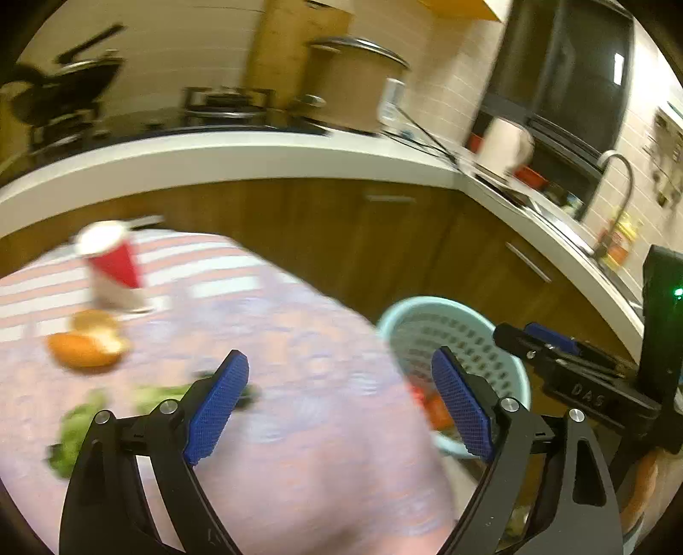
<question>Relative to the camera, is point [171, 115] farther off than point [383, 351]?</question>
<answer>yes</answer>
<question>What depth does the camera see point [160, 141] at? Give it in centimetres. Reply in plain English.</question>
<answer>The depth is 25.0 centimetres.</answer>
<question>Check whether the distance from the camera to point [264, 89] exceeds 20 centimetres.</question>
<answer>yes</answer>
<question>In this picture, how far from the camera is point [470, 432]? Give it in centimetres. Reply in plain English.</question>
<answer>6.9 centimetres.</answer>
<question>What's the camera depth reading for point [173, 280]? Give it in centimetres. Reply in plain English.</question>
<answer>The camera is 23.2 centimetres from point [173, 280].</answer>
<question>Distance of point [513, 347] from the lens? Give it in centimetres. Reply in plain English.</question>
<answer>Depth: 14.7 centimetres.</answer>
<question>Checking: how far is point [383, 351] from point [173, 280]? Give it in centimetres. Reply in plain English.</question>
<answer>The distance is about 23.0 centimetres.</answer>
